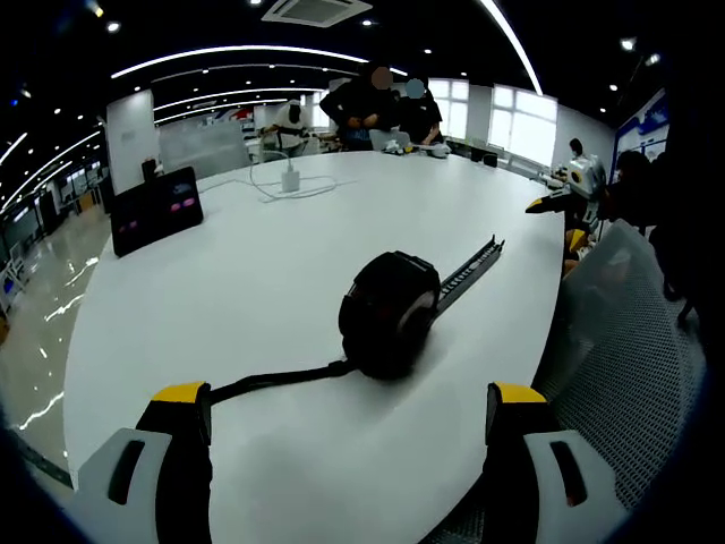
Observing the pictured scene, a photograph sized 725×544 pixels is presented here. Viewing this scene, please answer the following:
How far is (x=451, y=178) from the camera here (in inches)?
34.08

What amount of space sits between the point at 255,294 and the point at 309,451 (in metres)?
0.189

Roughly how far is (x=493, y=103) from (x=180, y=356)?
5.706m

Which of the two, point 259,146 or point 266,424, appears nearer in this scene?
point 266,424

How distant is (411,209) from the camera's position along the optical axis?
51.6 centimetres

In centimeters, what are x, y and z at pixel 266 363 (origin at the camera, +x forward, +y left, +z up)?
(19.1, 7.9, -7.7)

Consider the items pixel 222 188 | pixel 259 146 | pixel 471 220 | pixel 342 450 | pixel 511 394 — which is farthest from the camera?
pixel 259 146

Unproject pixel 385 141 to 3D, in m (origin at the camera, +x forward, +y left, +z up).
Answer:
(1.432, -0.193, 0.909)

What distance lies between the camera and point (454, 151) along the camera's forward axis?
4.005m

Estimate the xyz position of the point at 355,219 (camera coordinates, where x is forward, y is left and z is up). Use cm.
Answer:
(45.1, 0.4, 10.8)

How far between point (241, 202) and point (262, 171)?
1.307 ft

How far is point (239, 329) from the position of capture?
8.67 inches

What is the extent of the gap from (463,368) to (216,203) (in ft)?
2.149

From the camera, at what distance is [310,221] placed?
43.6cm

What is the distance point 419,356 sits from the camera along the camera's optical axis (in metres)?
0.206

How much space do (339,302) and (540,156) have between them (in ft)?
16.450

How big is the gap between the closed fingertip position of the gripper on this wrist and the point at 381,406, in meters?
0.066

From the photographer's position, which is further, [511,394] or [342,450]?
[342,450]

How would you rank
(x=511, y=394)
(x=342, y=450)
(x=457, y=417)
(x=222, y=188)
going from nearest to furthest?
(x=511, y=394)
(x=342, y=450)
(x=457, y=417)
(x=222, y=188)

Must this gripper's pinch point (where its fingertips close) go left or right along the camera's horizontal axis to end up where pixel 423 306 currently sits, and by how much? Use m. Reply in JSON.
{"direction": "right", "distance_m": 0.045}

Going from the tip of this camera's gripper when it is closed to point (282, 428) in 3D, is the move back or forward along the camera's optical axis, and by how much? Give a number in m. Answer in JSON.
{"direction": "forward", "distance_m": 0.028}

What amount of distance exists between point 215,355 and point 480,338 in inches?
10.47

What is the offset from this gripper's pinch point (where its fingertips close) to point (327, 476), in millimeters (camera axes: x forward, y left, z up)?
(2, 23, -74)

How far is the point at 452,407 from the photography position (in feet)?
0.534

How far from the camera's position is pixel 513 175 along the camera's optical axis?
136.6 centimetres

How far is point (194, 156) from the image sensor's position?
0.867 m

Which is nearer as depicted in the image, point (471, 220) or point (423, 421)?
point (423, 421)
